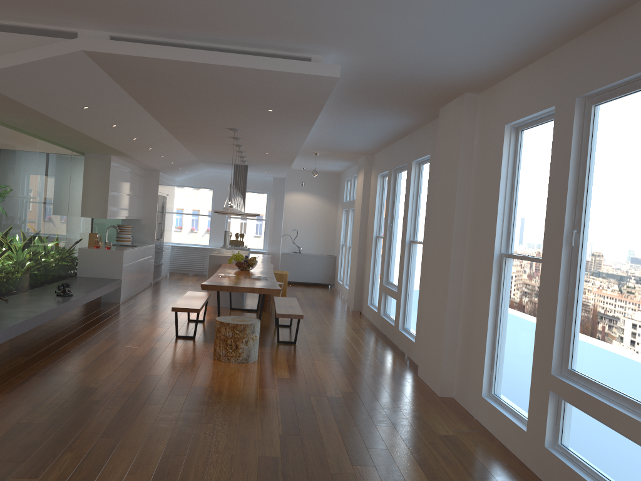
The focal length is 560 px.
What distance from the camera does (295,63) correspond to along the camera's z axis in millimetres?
3979

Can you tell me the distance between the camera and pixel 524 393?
3853 mm

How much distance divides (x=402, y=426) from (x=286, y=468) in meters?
1.18

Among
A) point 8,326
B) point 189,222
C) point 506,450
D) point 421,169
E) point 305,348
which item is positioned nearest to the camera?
point 506,450

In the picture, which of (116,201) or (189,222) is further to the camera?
(189,222)

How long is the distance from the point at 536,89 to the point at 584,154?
749mm

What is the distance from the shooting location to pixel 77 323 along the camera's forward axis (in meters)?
6.88

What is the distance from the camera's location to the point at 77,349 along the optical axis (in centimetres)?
562

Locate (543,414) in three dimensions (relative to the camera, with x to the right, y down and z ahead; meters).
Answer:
(1.38, 1.08, 3.43)

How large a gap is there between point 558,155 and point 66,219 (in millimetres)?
6790

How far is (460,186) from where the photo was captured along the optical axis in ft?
16.1

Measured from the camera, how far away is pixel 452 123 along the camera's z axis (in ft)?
16.9

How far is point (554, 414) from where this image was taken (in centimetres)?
339

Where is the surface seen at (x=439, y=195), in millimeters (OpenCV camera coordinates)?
(1153, -435, 5396)

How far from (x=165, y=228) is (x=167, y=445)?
9177 millimetres

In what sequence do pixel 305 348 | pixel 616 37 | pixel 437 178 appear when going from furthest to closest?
1. pixel 305 348
2. pixel 437 178
3. pixel 616 37

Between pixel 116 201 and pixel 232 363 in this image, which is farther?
pixel 116 201

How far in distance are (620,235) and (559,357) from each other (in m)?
0.87

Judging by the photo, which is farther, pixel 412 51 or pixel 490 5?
pixel 412 51

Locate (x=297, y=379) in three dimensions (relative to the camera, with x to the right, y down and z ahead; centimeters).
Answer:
(-22, 129, 518)

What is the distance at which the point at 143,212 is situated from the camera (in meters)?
11.0

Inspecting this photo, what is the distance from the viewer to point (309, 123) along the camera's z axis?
5.93 metres

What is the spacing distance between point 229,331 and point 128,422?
183cm
